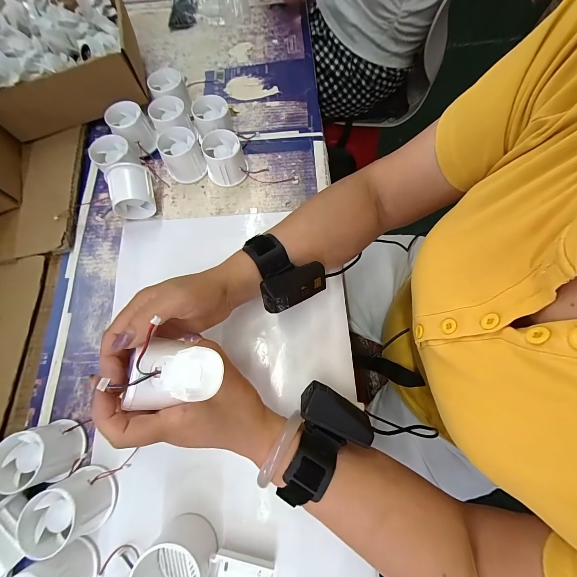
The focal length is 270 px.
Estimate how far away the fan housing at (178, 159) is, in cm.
38.0
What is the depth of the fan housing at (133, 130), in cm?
38.9
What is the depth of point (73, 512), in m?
0.236
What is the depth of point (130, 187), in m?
0.333
